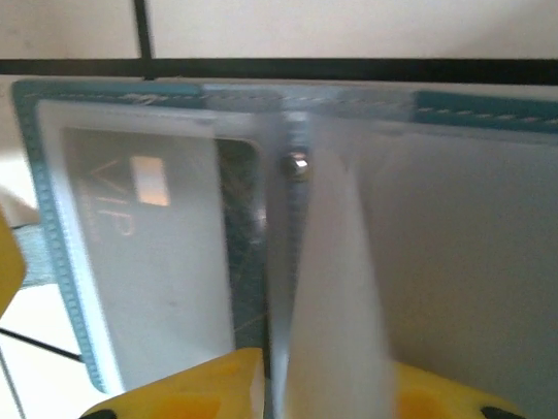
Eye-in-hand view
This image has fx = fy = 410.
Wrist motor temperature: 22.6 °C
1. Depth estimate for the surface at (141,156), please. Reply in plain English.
9.5 cm from the camera.
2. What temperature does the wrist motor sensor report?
The wrist motor is at 22.6 °C.
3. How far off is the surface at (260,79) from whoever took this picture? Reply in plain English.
I'd estimate 8.2 cm.
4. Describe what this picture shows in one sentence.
An open teal-edged card holder with cloudy plastic sleeves and a card inside lies on a white tiled surface with dark grout, with yellow gripper parts in front of it.
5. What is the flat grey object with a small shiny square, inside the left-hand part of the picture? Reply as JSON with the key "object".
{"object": "card with a chip"}
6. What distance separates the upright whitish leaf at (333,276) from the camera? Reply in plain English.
7.9 cm from the camera.
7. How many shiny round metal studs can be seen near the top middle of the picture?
Just one
